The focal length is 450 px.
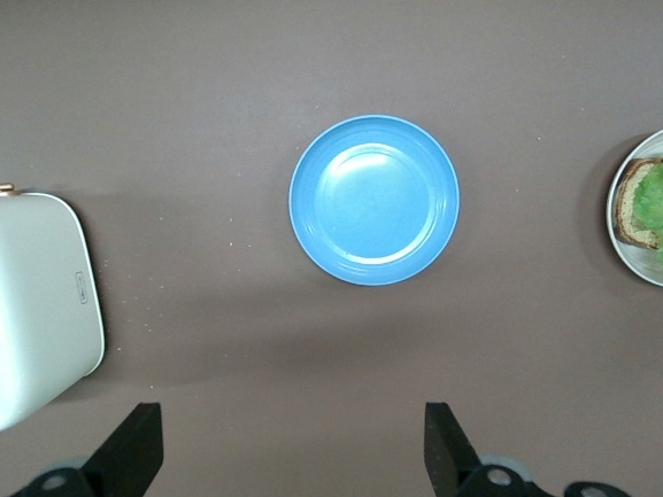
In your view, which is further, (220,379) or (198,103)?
(220,379)

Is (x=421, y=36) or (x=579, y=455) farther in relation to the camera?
(x=579, y=455)

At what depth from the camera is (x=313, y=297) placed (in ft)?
1.826

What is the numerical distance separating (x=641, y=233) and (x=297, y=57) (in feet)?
1.512

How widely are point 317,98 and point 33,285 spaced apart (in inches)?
14.21

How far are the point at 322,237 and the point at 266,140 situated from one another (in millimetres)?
134

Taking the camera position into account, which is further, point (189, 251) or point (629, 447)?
point (629, 447)

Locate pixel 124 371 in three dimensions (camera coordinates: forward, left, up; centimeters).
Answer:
(56.4, 26.5, -15.8)

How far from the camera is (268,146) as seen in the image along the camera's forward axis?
530 mm

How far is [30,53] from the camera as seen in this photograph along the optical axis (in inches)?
20.01

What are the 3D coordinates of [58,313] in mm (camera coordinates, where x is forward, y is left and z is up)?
(455, 285, -68)

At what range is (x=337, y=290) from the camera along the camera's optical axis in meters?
0.556

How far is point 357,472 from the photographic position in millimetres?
590

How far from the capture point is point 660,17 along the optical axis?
522mm

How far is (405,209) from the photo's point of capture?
53.7cm

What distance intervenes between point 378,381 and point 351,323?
86 mm

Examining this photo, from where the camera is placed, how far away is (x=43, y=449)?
1.892 ft

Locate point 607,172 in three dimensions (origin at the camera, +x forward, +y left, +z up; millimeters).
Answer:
(545, -337, 93)

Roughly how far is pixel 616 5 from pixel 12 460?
0.944 m

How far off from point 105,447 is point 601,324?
1.994 feet

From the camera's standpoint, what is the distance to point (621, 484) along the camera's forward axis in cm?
60.1
